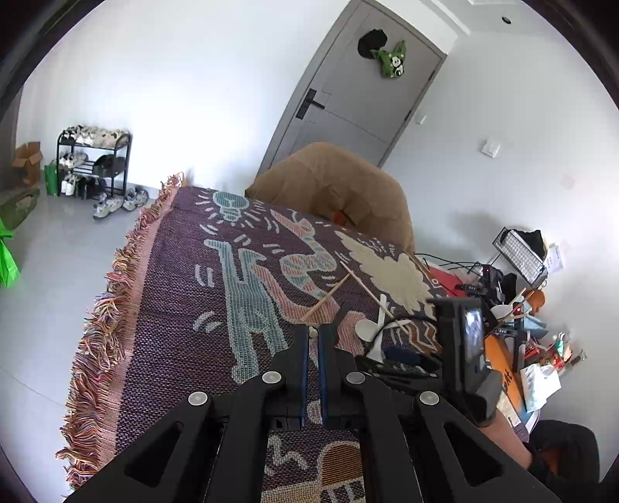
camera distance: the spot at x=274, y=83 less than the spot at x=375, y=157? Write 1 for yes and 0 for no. 1
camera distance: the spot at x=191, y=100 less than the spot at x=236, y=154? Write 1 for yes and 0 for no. 1
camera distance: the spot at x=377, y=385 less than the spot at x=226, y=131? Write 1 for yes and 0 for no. 1
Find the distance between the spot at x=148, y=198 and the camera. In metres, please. 1.42
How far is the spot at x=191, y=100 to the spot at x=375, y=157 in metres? 1.42
